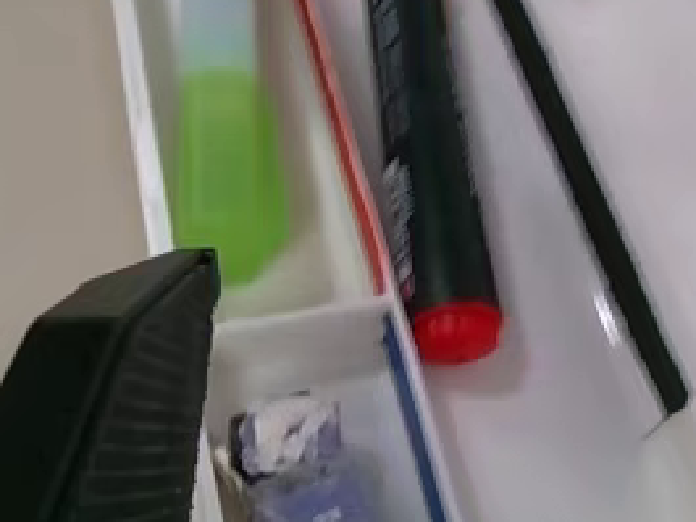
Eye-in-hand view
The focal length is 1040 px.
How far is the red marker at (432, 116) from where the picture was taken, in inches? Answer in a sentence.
The distance between the lens and the red marker at (432, 116) is 8.2 in.
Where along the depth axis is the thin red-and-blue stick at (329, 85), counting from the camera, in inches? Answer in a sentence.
Looking through the camera, the thin red-and-blue stick at (329, 85) is about 8.4 in away.
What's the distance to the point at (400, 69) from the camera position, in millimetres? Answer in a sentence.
The point at (400, 69) is at a depth of 215 mm.
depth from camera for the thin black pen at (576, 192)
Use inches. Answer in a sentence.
The range from the camera to the thin black pen at (576, 192) is 8.5 in.
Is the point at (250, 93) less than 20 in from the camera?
yes
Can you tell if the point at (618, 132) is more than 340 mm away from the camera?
no
